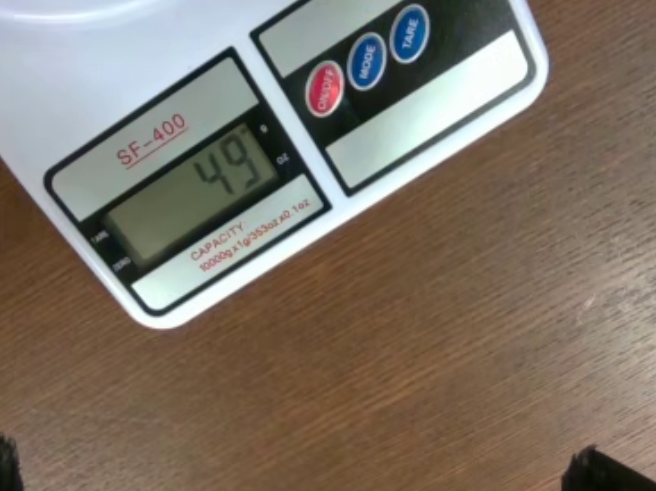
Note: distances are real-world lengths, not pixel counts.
Q1. What's the spatial distance between the point at column 154, row 75 and the point at column 111, row 9? Tell me briefly.
A1. Approximately 20 mm.

Q2. From the camera, how far is the point at column 154, row 75? Tell me briefly.
A2. 163 mm or so.

Q3. Which is further off, the point at column 499, row 374 or the point at column 111, row 9? Tell me briefly.
A3. My answer is the point at column 499, row 374.

Q4. camera distance: the point at column 333, row 382 less than the point at column 204, row 266?
A4. no

Q5. How far apart, point to point, are the point at column 258, row 279 and the point at column 470, row 79? Tell me briefly.
A5. They're about 94 mm apart.

